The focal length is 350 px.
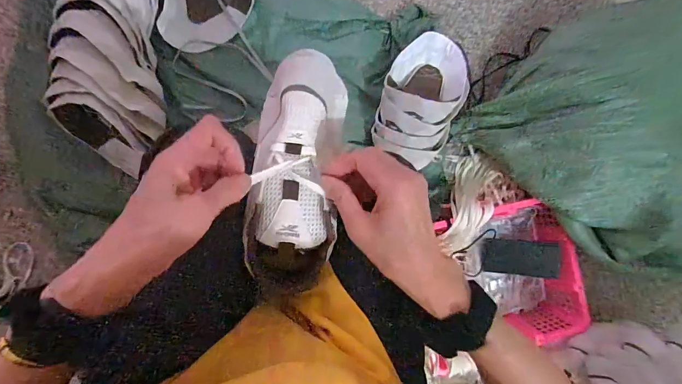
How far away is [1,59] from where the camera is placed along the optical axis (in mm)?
778

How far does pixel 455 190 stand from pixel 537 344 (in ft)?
1.279

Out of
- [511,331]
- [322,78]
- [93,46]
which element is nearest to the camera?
[322,78]

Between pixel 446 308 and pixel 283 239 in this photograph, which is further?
pixel 283 239

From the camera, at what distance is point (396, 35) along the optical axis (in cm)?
83.3

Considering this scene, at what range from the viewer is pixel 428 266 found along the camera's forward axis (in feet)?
1.001

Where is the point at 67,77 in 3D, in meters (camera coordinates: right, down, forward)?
(-0.480, -0.201, 0.615)

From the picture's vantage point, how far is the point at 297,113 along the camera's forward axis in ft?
1.126

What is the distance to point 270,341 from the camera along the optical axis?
1.121 ft

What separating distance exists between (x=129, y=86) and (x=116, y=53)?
59 millimetres

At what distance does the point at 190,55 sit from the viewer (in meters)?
0.760

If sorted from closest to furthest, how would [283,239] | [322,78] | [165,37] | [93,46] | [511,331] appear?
[283,239] < [322,78] < [93,46] < [165,37] < [511,331]

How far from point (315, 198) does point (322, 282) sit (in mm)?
95

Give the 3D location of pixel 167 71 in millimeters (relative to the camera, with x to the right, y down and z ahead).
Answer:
(-367, -255, 745)

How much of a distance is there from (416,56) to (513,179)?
38.3cm

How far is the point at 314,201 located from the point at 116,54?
1.797 feet

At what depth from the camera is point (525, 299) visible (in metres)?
0.841

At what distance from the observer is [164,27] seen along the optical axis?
0.712 metres

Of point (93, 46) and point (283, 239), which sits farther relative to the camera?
point (93, 46)

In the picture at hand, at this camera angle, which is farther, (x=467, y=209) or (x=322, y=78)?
(x=467, y=209)

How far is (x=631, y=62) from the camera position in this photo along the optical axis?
0.742 metres

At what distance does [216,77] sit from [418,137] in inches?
18.48

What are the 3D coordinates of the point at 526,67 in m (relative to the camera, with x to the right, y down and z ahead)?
(0.442, -0.297, 0.846)
